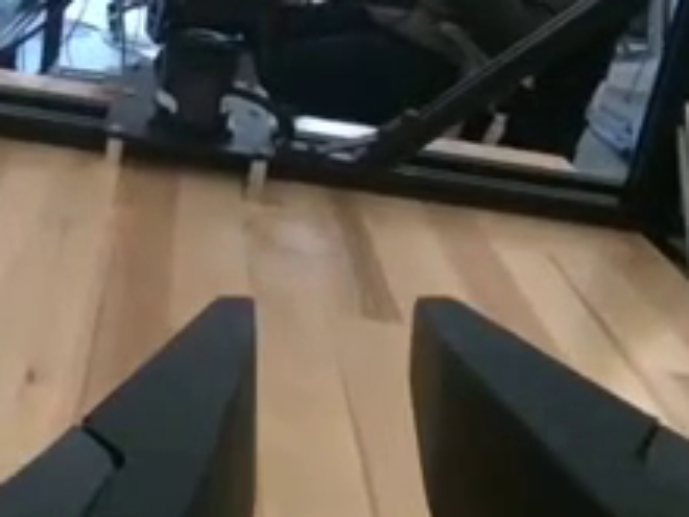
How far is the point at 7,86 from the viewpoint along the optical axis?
2.549ft

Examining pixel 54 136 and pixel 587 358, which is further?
pixel 54 136

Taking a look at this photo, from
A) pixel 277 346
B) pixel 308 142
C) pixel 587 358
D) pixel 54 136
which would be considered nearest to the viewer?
pixel 277 346

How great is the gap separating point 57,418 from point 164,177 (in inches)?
12.57

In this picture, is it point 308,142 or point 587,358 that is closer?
point 587,358

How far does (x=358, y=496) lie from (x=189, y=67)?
1.321 ft

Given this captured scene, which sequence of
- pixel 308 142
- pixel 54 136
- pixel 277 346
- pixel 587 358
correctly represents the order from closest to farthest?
pixel 277 346
pixel 587 358
pixel 54 136
pixel 308 142

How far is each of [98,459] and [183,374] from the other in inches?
0.63

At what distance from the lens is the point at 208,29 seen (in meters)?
0.718

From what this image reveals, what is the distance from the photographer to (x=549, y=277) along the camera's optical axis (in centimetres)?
69.6

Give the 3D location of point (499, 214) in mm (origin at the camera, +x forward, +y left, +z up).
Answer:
(794, -117, 35)

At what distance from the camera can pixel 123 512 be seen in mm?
62

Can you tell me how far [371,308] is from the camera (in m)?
0.590

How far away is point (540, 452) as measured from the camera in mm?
75

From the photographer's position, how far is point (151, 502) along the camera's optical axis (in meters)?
0.064

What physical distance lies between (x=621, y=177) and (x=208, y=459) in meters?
0.826

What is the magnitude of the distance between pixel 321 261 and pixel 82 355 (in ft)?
0.658

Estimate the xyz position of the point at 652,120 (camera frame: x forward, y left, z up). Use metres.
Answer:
(0.789, -0.232, 0.106)

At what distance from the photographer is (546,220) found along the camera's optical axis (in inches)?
31.51

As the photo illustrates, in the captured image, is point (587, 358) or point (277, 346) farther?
point (587, 358)

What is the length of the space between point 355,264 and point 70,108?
0.281m

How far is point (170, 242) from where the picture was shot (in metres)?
0.615

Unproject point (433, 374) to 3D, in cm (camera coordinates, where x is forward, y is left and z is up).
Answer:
(10.0, -0.8, -1.1)
